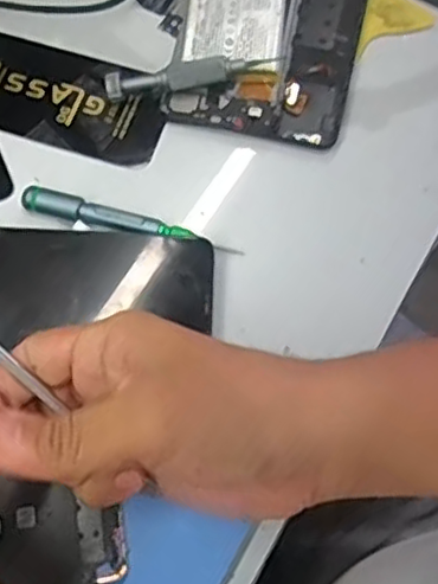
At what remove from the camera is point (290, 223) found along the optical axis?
1.412 ft

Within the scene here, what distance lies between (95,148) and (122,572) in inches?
9.09

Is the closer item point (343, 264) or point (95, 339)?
point (95, 339)

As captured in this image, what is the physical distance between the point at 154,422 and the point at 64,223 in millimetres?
182

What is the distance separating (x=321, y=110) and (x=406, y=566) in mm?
261

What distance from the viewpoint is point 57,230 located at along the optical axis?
407 millimetres

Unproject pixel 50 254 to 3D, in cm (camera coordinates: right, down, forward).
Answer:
(-9.1, -2.1, 40.0)

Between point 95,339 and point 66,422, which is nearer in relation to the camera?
point 66,422

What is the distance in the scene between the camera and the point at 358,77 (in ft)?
1.498

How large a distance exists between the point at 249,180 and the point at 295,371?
16.5 cm

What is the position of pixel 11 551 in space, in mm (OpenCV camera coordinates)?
(-93, 115, 348)

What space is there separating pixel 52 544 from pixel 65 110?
0.799 ft

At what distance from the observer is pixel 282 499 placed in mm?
295

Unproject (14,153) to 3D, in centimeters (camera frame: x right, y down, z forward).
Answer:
(-12.2, -8.3, 43.5)

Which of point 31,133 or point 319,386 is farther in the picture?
point 31,133

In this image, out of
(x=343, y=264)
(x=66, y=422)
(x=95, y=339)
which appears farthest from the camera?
(x=343, y=264)

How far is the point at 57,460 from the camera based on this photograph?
0.874 ft

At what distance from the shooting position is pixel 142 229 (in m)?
0.412

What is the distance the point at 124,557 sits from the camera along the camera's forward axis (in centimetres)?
35.6

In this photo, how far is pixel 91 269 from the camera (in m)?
0.397

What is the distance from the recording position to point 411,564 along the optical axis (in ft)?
1.377

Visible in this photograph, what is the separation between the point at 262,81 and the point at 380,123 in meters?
0.078

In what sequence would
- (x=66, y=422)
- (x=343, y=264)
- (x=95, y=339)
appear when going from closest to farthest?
(x=66, y=422) < (x=95, y=339) < (x=343, y=264)
